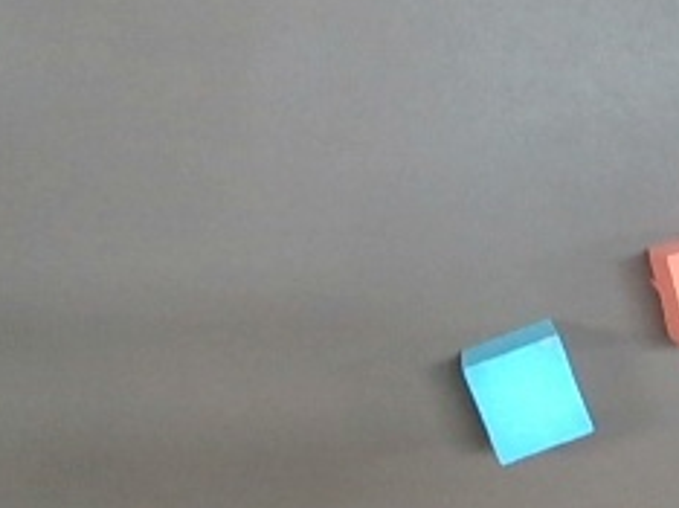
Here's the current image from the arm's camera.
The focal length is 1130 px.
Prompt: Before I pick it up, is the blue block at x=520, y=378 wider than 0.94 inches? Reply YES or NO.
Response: YES.

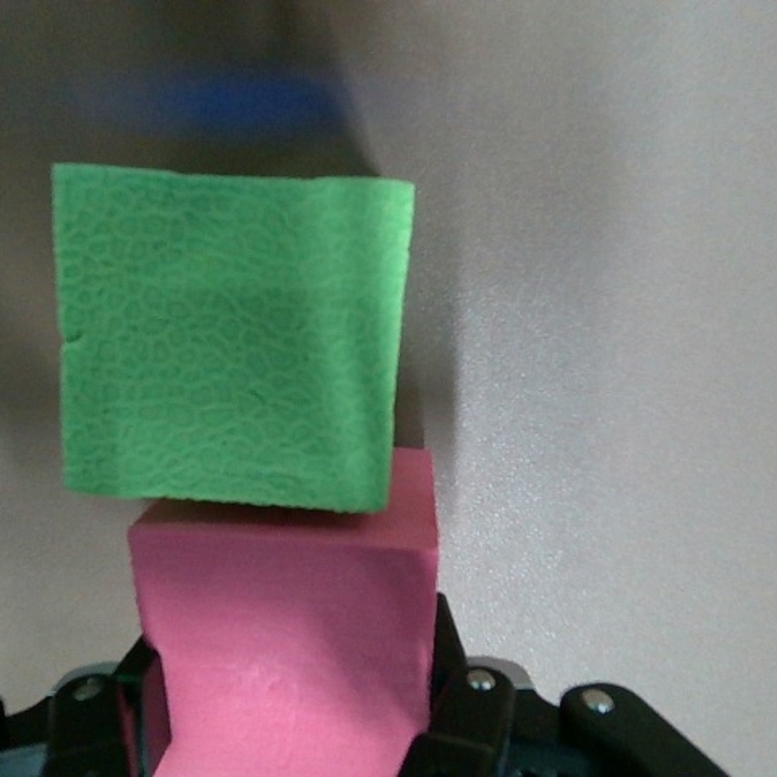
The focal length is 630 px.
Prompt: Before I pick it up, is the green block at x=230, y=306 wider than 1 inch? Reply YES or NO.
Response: YES.

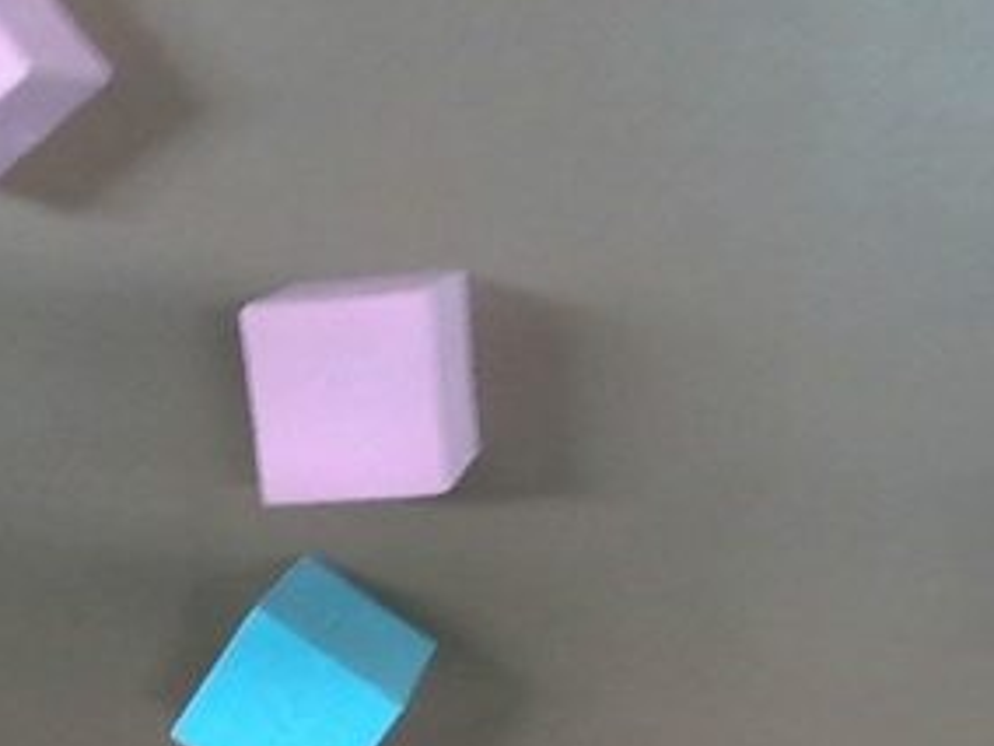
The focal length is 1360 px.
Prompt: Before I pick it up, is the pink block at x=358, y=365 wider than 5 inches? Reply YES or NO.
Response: NO.

